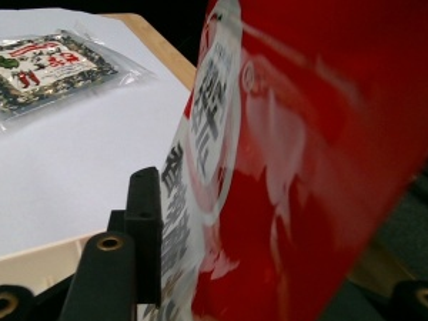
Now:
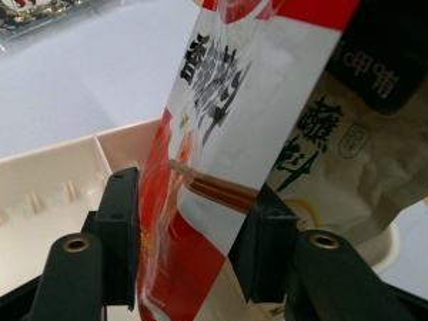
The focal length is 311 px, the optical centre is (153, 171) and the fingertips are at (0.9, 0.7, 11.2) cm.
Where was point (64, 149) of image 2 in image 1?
[48, 251]
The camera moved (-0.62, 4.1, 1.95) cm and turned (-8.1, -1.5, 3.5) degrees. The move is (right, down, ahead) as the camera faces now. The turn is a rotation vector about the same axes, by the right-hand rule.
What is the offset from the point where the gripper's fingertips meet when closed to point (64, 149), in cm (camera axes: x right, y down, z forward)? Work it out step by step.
In image 1: (48, 251)
Lens distortion: small
Corrected for the turn = (48, 251) rotated by (8.1, 1.5, -3.5) degrees = (63, 211)
Shift in y = 211 − 149 = 62 px
Pixels from centre = 211 − 171 = 40 px
Depth = (focal length × move down − pixels from centre × move ahead) / shift = (311 × 4.1 − 40 × 1.95) / 62 = (1275.1 − 78) / 62 = 1197.1 / 62 = 19.3 cm
Right of the camera = (x − centre x) × depth / focal length = (64 − 153) × 19.3 / 311 = -5.5 cm
Down from the camera = (y − centre y) × depth / focal length = (149 − 171) × 19.3 / 311 = -1.4 cm
Offset = (right, down, depth) − fingertips = (-5.5, -1.4, 19.3) − (0.9, 0.7, 11.2) = (-6.4, -2.1, 8.1) cm
Between the fingers? no
